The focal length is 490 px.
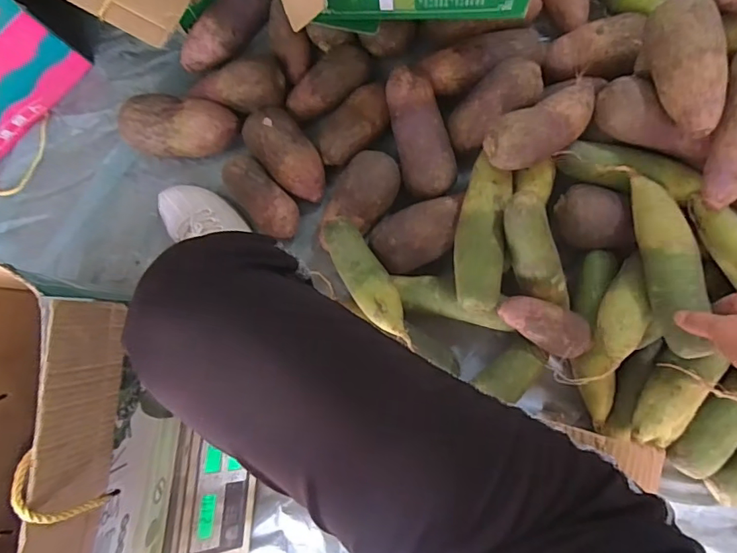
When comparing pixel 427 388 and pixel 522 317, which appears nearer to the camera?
pixel 427 388

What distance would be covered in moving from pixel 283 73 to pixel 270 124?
10.5 cm

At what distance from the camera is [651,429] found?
580 millimetres

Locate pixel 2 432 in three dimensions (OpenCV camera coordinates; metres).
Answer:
(-0.361, 0.154, 0.481)

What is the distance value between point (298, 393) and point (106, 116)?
2.177ft

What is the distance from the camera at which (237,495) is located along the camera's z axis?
26.12 inches

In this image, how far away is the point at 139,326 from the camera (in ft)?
0.935

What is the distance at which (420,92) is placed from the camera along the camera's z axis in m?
0.629

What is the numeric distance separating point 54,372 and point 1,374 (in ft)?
0.613

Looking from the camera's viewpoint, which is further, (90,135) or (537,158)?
(90,135)

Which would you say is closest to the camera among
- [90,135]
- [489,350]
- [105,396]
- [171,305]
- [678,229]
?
[171,305]

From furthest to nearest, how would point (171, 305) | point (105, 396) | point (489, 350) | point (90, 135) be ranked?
point (90, 135)
point (489, 350)
point (105, 396)
point (171, 305)

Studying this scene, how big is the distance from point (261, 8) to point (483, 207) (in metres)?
0.419

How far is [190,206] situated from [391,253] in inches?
11.45

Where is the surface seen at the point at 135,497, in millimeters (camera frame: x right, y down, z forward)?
(-233, 221, 488)

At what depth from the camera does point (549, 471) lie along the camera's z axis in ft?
1.113

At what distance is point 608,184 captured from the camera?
2.019 ft

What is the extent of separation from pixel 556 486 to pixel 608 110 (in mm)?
459

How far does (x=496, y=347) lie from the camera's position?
2.238ft

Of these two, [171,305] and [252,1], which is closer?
[171,305]

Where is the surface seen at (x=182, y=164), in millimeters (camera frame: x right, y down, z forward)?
(-287, -173, 753)

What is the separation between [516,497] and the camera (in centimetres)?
32.3

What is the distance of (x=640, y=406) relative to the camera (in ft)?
1.929
